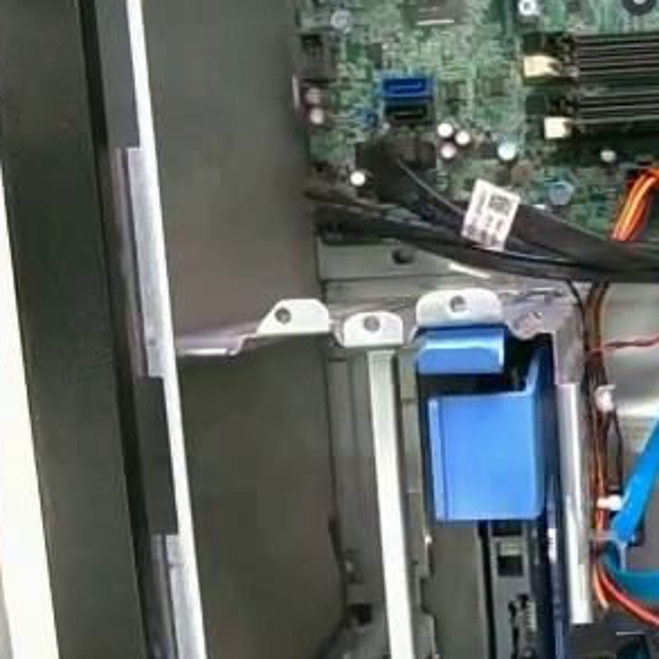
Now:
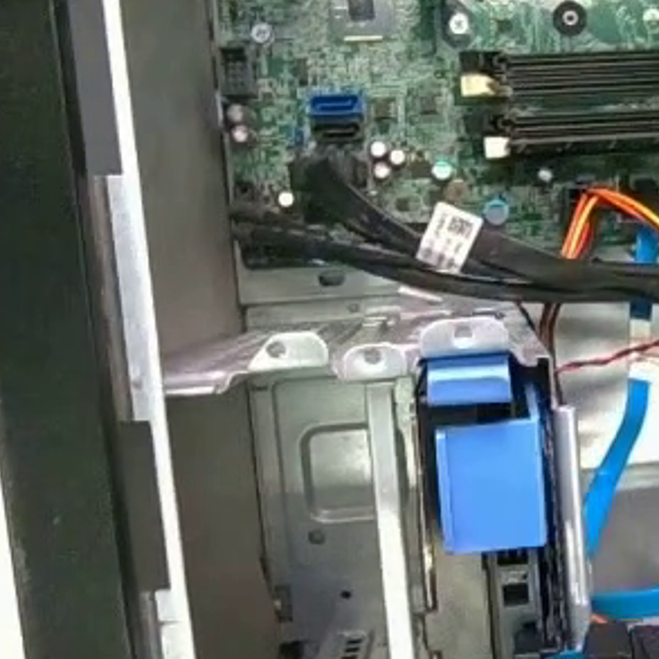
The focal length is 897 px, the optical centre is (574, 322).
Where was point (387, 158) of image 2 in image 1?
[454, 139]
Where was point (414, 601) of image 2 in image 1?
[413, 566]
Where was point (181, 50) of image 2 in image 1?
[263, 37]
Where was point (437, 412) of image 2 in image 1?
[433, 381]
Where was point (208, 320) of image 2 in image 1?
[277, 292]
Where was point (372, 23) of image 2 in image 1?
[444, 7]
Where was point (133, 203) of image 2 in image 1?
[150, 173]
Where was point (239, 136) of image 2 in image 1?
[316, 118]
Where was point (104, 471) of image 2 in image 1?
[117, 421]
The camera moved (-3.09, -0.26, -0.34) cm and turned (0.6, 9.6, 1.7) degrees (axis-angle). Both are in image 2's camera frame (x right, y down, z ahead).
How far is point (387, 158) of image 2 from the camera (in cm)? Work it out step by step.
In image 1: (454, 139)
Lens distortion: small
With the camera's turn undone = (454, 139) rotated by (-0.6, -9.6, -1.7) degrees = (291, 148)
Disparity in x = 291 - 387 = -96 px
Pixels from centre = 291 - 574 = -283 px
Depth = (focal length * move right - pixels from centre * move ahead) / disparity = (897 * (-3.09) - (-283) * (-0.34)) / (-96) = (-2771.73 - 96.22) / (-96) = -2867.95 / (-96) = 29.9 cm
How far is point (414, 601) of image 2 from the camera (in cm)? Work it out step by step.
In image 1: (413, 566)
Lens distortion: small
With the camera's turn undone = (413, 566) rotated by (-0.6, -9.6, -1.7) degrees = (259, 595)
Disparity in x = 259 - 414 = -155 px
Pixels from centre = 259 - 574 = -315 px
Depth = (focal length * move right - pixels from centre * move ahead) / disparity = (897 * (-3.09) - (-315) * (-0.34)) / (-155) = (-2771.73 - 107.1) / (-155) = -2878.83 / (-155) = 18.6 cm
